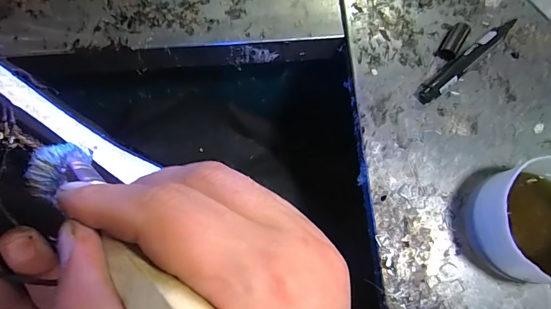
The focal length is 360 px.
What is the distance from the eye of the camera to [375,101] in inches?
13.51

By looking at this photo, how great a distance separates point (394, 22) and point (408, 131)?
0.388 ft

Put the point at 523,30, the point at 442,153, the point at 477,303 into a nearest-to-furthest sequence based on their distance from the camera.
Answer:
the point at 477,303, the point at 442,153, the point at 523,30

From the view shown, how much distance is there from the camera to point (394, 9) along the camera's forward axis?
37.0 cm

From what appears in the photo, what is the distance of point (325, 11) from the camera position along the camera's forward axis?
0.38 m

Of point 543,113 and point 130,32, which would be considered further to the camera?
point 130,32

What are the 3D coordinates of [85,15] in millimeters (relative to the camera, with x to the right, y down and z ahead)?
(-202, -148, 381)

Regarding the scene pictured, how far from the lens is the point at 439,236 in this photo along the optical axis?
30.8 cm

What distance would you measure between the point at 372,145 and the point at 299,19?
0.15m

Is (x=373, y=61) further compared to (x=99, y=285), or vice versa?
(x=373, y=61)

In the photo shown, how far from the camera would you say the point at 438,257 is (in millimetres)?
304

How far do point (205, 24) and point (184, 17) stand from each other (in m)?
0.02

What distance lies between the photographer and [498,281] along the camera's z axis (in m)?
0.30

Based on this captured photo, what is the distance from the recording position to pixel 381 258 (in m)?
0.30

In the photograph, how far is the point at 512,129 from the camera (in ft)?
1.09

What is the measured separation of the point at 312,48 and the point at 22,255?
310 mm

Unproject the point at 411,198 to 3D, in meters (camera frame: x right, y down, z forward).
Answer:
(0.120, 0.039, 0.317)

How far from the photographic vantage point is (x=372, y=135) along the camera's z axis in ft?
1.09

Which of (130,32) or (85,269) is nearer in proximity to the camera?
(85,269)

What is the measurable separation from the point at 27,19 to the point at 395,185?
1.354ft

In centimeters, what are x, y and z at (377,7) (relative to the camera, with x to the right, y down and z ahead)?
(10.6, -15.3, 37.2)

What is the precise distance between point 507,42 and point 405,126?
5.51 inches

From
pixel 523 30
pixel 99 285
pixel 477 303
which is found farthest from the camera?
pixel 523 30
